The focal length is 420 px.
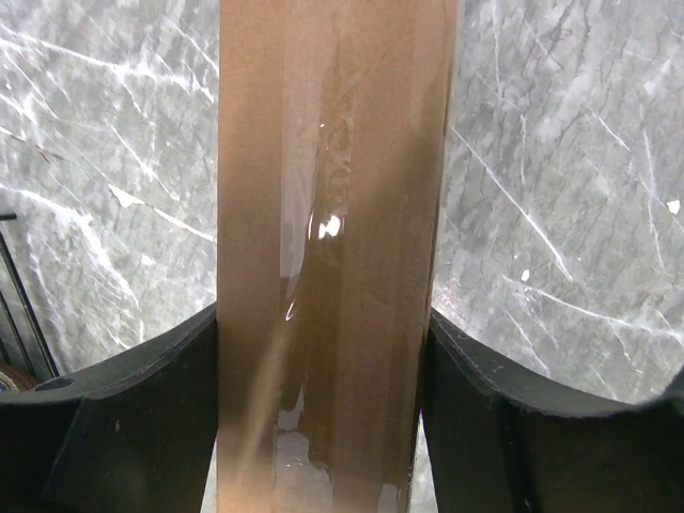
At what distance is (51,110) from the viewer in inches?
11.79

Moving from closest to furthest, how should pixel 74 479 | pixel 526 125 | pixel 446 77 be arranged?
pixel 74 479 < pixel 446 77 < pixel 526 125

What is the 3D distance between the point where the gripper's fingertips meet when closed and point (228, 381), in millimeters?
43

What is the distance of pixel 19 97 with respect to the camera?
299 mm

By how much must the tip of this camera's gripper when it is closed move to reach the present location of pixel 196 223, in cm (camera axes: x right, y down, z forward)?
(-10.0, -4.4, 15.7)

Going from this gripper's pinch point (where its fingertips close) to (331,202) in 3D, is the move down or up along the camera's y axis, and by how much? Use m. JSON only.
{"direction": "up", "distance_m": 0.032}

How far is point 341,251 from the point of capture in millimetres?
109

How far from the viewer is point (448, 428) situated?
3.81 inches

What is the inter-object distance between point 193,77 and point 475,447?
29.4 centimetres

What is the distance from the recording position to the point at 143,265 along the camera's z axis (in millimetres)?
315

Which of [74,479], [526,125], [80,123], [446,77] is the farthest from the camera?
[80,123]

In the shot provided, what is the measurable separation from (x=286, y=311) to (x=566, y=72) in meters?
0.264

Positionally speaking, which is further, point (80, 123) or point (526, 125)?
point (80, 123)

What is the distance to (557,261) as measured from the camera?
0.960ft

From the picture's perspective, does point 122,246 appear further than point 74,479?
Yes

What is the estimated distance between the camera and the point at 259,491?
0.418ft

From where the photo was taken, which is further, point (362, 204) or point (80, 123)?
point (80, 123)

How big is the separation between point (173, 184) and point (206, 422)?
0.229 m

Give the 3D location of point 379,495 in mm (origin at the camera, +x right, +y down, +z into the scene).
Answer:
(12, 69, 122)

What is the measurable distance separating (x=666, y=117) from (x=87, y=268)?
0.423 metres

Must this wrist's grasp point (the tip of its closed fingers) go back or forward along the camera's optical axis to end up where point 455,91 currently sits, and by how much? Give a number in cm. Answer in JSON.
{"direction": "forward", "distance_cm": 12.8}

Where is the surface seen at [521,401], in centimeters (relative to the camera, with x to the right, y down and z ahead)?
(2.7, 2.2, 6.3)

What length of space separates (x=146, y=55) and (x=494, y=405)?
1.045 ft

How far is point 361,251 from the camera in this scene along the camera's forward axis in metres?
0.108

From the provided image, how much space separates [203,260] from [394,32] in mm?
247

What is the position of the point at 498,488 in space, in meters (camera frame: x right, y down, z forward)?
(0.027, 0.039, 0.070)

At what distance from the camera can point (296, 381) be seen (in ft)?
0.383
